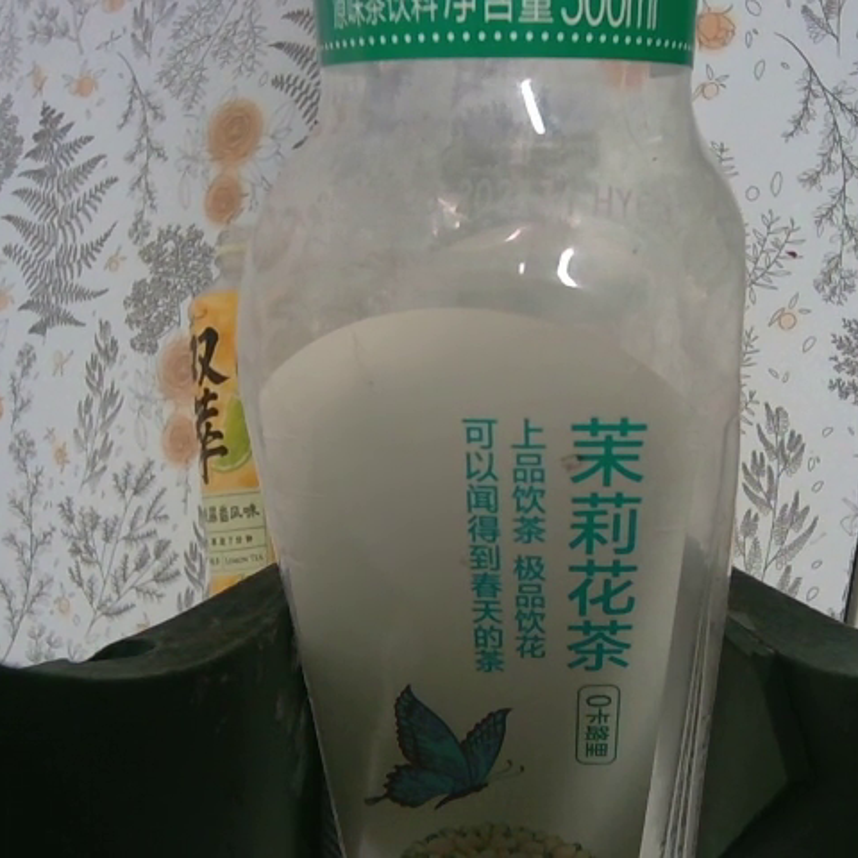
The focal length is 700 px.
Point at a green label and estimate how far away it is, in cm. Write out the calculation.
Location: (360, 31)
Edges: (319, 33), (692, 33)
Apparent size = 692 − 319 = 373 px
Physical size ≈ 3.9 cm
Distance from the camera = focal length × physical size / apparent size = 700 × 3.9 / 373 = 7.3 cm
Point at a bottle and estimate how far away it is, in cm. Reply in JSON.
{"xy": [492, 317], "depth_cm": 6.2}
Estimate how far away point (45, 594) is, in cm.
45.3
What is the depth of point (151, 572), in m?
0.43
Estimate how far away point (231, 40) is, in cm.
42.4
